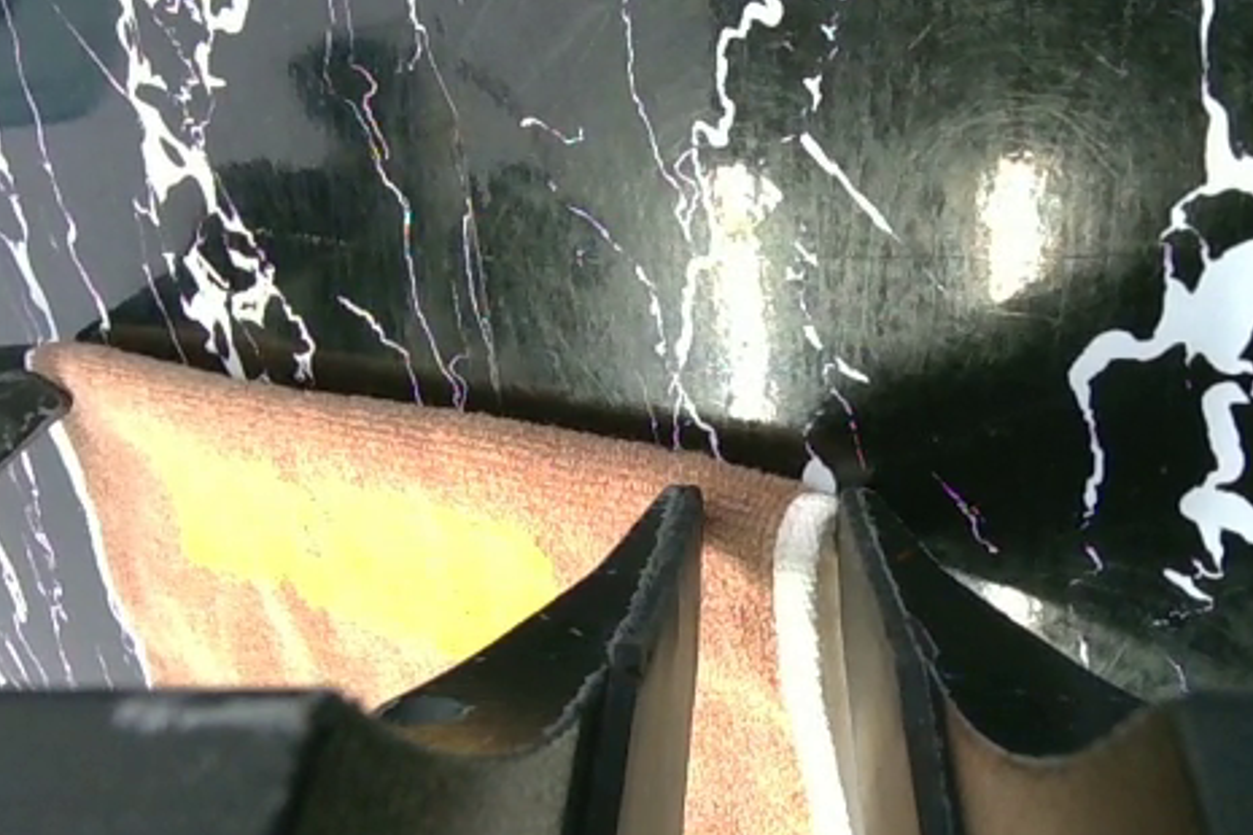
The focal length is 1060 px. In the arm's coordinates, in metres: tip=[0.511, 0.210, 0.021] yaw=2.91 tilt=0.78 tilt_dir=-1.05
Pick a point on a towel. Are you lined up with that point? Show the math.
Towel: pixel (295, 537)
Where the gripper would land if lowered straight down: (781, 504)
Error right in the picture ~ -0.133 m
Error up in the picture ~ -0.045 m
Picture right, in the arm's axes = (cos(yaw), sin(yaw)) = (cos(2.91), sin(2.91)) = (-0.973, 0.230)
Picture up, in the arm's axes = (-sin(yaw), cos(yaw)) = (-0.230, -0.973)
Move = error right * picture right + error up * picture up = -0.133 * (-0.973, 0.230) + (-0.045) * (-0.230, -0.973) = (0.140, 0.013) m
New position = tip + move = (0.511, 0.210) + (0.140, 0.013) = (0.651, 0.223) m
Distance to move = sqrt(0.140**2 + 0.013**2) = 0.141 m
Lined up (within 0.02 m)? 0.141 >= 0.02, so no
